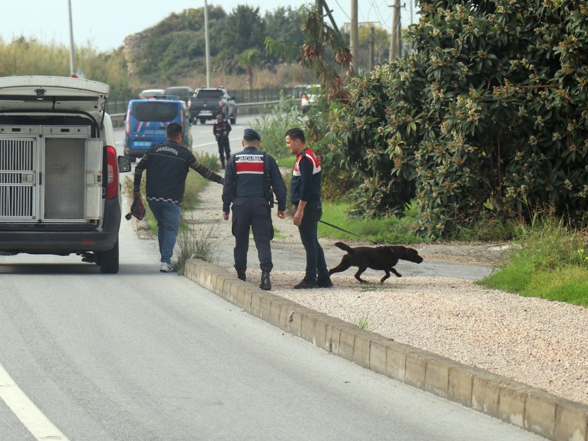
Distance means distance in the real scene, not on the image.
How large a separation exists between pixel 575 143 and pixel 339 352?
10.5m

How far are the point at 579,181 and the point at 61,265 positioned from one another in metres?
8.17

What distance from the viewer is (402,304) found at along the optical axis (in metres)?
11.4

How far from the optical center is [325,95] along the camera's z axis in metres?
27.0

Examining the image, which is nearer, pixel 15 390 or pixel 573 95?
pixel 15 390

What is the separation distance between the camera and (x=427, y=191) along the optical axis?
19900 mm

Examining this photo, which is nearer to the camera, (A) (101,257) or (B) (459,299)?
(B) (459,299)

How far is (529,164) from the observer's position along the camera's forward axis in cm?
1909

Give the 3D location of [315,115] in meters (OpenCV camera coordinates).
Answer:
(0.48, -2.37, 26.97)

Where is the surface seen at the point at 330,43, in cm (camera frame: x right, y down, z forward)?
(81, -395, 2663)

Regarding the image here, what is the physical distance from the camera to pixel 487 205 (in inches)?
780

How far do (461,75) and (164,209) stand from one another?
672cm

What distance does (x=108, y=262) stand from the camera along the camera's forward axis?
1495cm

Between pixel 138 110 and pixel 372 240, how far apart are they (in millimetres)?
19019

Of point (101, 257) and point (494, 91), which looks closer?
point (101, 257)

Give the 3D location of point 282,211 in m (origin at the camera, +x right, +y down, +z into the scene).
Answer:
(-0.13, -0.10, 13.31)

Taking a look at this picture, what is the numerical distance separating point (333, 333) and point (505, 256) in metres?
6.57

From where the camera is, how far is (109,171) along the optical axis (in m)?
14.8

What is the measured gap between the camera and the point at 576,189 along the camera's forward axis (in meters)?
18.9

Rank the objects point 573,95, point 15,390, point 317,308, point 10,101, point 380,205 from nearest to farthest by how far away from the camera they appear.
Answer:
point 15,390, point 317,308, point 10,101, point 573,95, point 380,205

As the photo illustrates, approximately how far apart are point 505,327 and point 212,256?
19.6 ft

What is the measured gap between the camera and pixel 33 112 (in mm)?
14616

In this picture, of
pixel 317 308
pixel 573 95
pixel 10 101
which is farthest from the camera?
pixel 573 95
